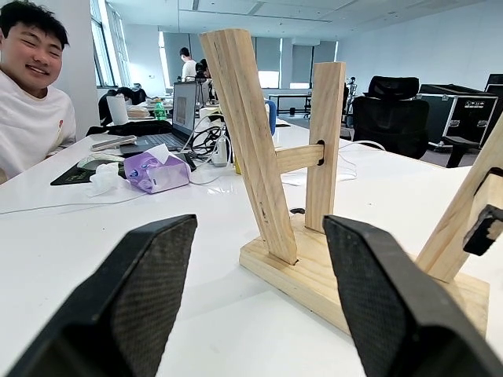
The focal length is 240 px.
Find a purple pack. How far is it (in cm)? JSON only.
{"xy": [154, 173], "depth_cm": 52.5}
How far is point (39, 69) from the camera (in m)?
0.757
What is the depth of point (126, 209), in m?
0.459
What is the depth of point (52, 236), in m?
0.368
